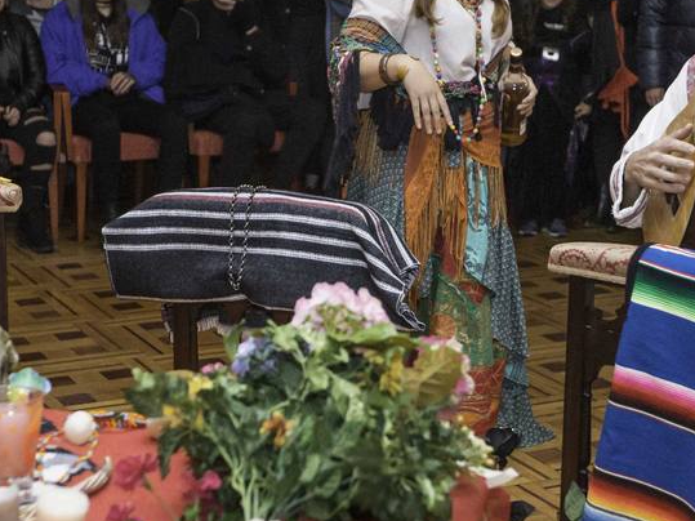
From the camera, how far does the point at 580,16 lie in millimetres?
6635

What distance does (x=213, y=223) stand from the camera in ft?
9.41

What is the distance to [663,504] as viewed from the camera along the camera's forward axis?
2456 mm

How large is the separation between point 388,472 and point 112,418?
676 millimetres

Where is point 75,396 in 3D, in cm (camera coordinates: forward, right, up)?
(435, -76, -38)

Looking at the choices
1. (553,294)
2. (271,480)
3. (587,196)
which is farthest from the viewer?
(587,196)

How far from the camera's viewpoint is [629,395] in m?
2.46

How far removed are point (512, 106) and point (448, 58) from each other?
220 mm

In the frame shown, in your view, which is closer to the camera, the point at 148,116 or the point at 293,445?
the point at 293,445

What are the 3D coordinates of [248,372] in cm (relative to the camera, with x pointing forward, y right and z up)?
(186, -12, -13)

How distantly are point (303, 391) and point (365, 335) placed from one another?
112 millimetres

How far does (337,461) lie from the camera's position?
1698 millimetres

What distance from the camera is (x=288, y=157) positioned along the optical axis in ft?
21.3

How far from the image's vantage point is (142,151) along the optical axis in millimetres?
6408

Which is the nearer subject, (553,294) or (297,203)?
(297,203)

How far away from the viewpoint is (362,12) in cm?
347

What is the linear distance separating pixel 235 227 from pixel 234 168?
3.52 meters

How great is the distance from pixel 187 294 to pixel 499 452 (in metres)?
1.26

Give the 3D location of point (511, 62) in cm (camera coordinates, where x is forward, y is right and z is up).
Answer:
(367, 39, 47)

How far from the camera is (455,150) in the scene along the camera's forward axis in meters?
3.57

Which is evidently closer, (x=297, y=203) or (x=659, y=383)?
(x=659, y=383)

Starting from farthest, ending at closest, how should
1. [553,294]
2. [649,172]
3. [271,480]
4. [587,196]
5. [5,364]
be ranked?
[587,196] → [553,294] → [649,172] → [5,364] → [271,480]

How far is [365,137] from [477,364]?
23.8 inches
